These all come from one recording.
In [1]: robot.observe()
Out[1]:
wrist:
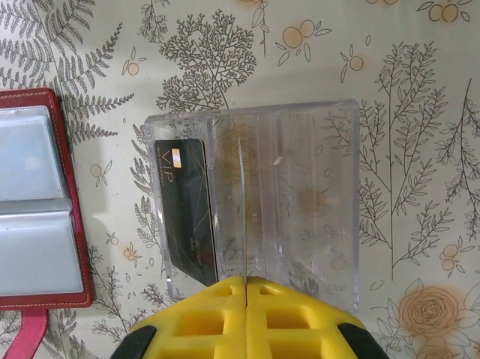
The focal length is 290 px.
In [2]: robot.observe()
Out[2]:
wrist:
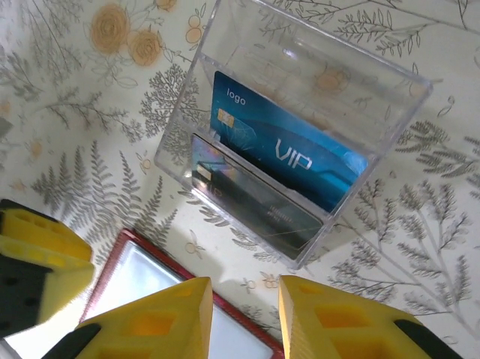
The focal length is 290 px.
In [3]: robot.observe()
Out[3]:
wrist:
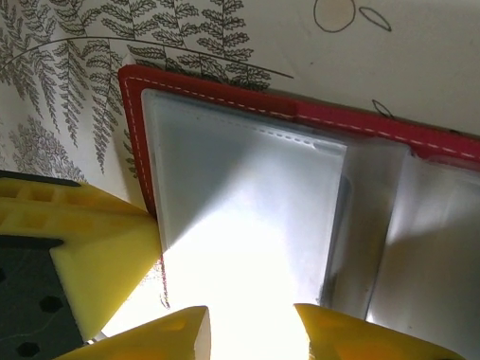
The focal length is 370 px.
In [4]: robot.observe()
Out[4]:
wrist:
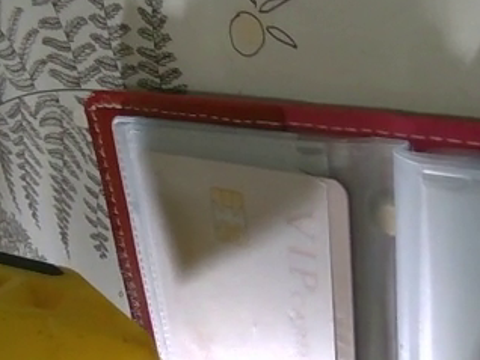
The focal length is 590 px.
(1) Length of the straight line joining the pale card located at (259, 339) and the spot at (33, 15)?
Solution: 0.103 m
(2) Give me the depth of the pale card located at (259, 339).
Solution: 0.121 m
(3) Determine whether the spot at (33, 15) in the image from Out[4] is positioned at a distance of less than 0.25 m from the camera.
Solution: Yes
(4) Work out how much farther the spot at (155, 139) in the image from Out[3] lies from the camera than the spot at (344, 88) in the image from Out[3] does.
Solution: 0.037 m
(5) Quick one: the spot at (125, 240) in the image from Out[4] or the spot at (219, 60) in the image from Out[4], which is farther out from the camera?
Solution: The spot at (125, 240) in the image from Out[4]
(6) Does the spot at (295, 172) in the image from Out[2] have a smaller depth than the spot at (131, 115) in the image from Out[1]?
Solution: Yes
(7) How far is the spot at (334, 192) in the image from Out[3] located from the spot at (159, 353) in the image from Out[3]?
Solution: 0.048 m
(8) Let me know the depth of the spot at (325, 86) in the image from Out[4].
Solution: 0.099 m
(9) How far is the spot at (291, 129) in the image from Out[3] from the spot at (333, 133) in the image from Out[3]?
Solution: 0.009 m
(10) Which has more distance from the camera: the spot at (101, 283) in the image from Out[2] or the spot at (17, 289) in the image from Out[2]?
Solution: The spot at (101, 283) in the image from Out[2]
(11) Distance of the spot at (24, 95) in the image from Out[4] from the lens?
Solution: 0.180 m
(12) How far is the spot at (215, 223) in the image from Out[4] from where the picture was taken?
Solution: 0.120 m
